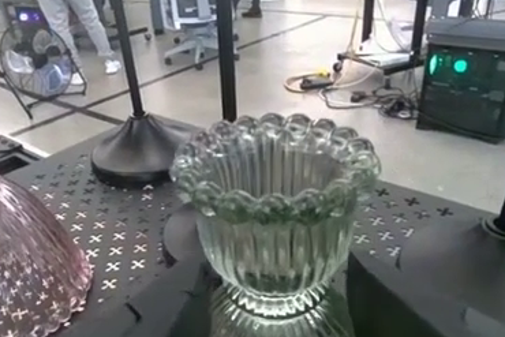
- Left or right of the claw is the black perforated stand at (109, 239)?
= left
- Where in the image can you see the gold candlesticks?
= Not found
